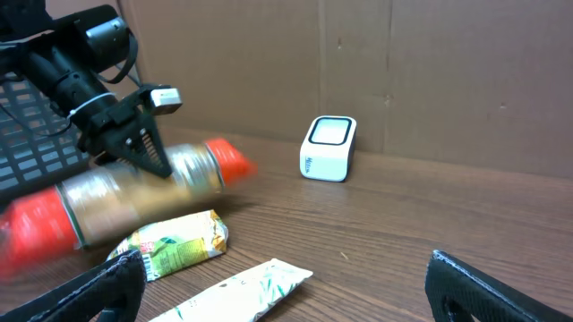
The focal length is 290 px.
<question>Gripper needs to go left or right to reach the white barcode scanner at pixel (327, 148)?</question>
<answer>right</answer>
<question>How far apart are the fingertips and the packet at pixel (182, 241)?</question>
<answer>28.8 centimetres</answer>
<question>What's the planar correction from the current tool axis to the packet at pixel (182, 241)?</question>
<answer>12.4 centimetres to the left / 16.2 centimetres down</answer>
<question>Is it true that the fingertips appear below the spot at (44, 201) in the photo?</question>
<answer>yes</answer>
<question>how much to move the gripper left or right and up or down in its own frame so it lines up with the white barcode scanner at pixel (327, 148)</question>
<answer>7.5 centimetres to the right / 12.8 centimetres down</answer>
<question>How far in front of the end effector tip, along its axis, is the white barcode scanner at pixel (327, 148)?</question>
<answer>41.3 centimetres</answer>
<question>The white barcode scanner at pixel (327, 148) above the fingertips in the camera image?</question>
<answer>yes</answer>
